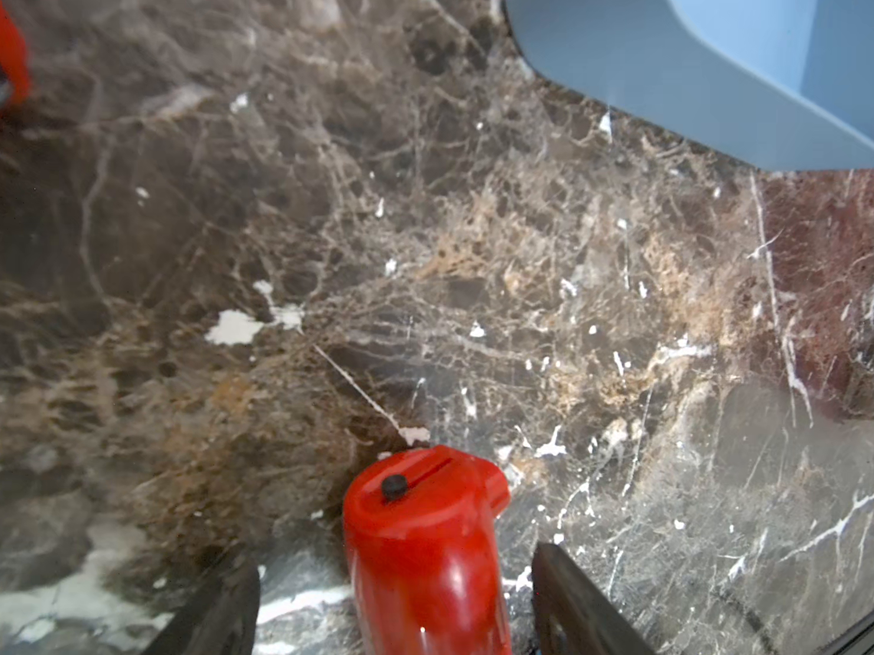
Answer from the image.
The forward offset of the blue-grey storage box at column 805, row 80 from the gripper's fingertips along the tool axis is 14.5 cm.
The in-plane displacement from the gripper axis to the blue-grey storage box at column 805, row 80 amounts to 18.4 cm right and 10.7 cm up.
